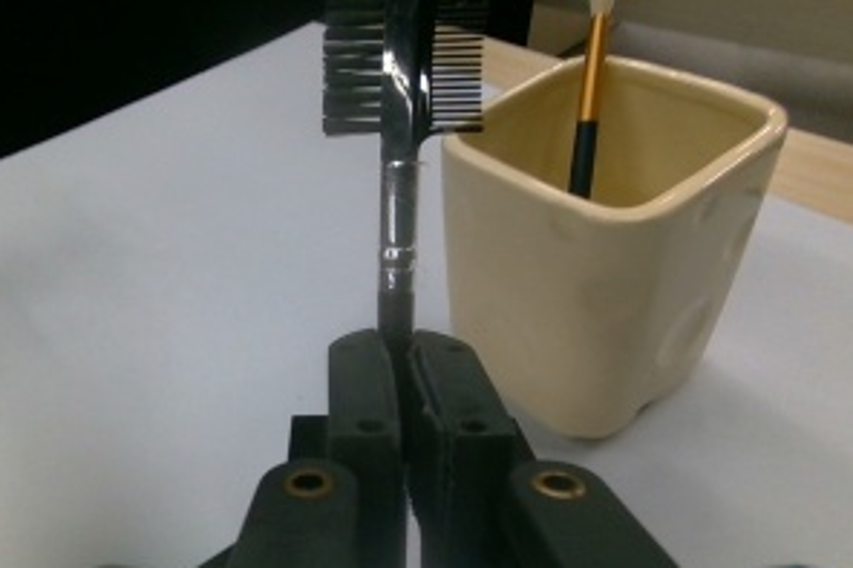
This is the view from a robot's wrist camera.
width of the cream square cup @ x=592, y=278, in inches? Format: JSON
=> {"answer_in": 4.1}
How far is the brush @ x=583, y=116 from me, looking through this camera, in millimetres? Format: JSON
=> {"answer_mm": 223}
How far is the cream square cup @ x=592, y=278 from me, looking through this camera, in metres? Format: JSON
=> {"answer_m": 0.180}
